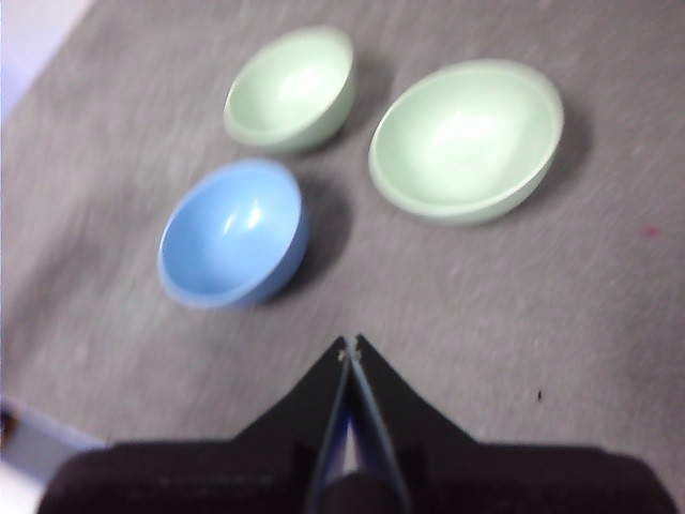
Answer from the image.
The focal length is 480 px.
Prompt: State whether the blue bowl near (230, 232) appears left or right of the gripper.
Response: Left, judging by the image.

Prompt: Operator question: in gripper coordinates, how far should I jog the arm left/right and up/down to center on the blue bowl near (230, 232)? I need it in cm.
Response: The sideways and vertical offset from the gripper's axis to the blue bowl near (230, 232) is 11.4 centimetres to the left and 7.5 centimetres down.

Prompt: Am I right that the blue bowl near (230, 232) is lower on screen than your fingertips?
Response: No.

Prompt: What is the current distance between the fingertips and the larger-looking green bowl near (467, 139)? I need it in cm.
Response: Around 31.5 centimetres to the larger-looking green bowl near (467, 139).

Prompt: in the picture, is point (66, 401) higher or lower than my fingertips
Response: Point (66, 401) is lower in the picture.

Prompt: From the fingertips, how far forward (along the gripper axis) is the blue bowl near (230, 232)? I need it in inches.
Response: Roughly 12.7 inches.

